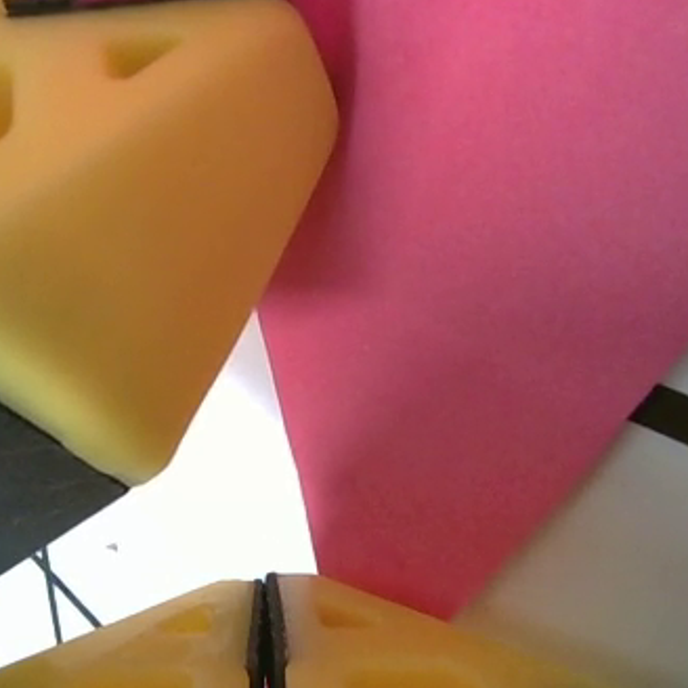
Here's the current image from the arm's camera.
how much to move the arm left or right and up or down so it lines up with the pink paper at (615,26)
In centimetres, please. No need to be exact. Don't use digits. Right two centimetres and up six centimetres.
